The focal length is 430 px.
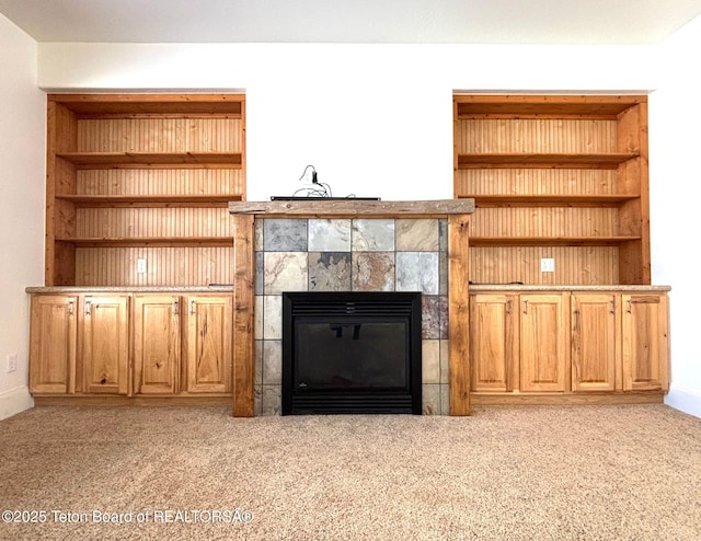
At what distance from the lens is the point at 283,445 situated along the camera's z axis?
241 centimetres

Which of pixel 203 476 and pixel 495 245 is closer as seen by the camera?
pixel 203 476

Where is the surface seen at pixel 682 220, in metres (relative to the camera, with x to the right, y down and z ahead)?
(2.48, -0.37, 3.23)

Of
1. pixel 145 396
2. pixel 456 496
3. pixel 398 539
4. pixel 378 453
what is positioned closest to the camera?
pixel 398 539

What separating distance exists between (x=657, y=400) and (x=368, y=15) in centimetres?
357

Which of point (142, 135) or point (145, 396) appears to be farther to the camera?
point (142, 135)

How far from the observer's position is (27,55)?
3.33 metres

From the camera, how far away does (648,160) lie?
3562mm

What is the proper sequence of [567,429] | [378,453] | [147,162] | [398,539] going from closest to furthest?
[398,539] → [378,453] → [567,429] → [147,162]

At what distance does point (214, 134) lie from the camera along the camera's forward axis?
3.90 m

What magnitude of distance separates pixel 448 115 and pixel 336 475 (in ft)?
9.16

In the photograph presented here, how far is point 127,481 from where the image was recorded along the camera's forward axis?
1.93 metres

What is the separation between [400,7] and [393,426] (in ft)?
9.22

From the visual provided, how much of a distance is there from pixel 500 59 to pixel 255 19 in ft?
6.33

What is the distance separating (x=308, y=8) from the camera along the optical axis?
3.01 m

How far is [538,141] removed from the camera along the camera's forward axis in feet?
12.8

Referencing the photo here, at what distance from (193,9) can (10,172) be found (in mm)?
1761

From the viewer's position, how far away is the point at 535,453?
2.25 m

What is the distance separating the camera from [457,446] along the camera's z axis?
2371mm

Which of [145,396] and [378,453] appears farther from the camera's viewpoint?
[145,396]

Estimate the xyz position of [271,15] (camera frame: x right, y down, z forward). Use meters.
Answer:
(-0.57, -1.82, 3.10)

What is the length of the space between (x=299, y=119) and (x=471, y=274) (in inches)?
78.3

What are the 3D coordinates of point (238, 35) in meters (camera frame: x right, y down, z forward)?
(-0.87, -1.82, 3.35)
